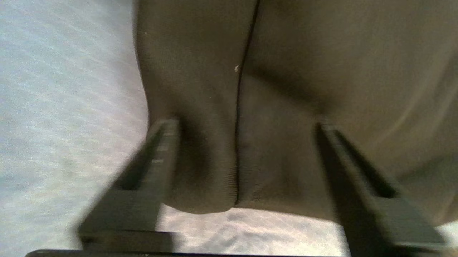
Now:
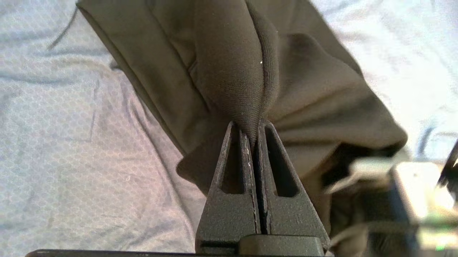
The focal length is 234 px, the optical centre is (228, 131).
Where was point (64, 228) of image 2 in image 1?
[86, 166]
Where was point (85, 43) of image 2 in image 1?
out of view
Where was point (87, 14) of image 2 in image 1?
out of view
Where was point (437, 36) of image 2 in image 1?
out of view
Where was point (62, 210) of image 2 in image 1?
[65, 131]
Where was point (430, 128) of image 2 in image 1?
out of view
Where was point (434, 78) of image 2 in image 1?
out of view
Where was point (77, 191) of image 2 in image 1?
[84, 88]
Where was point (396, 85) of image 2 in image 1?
out of view
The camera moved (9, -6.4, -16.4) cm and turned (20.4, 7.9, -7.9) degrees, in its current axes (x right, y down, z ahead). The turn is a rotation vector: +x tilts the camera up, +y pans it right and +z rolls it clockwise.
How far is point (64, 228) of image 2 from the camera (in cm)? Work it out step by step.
Same point in image 1: (86, 166)
Lens distortion: small
Without the rotation = (86, 166) rotated by (-20.4, -7.9, 7.9) degrees = (5, 241)
Shift in x = 5 − 64 = -59 px
Pixels from centre = 5 − 228 = -223 px
Depth = (focal length × move right − pixels from centre × move ahead) / shift = (234 × 9 − (-223) × (-16.4)) / (-59) = (2106 − 3657.2) / (-59) = -1551.2 / (-59) = 26.3 cm
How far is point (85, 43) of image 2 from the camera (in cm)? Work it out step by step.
Same point in image 1: out of view, so can't triangulate
Depth ≈ 26.4 cm
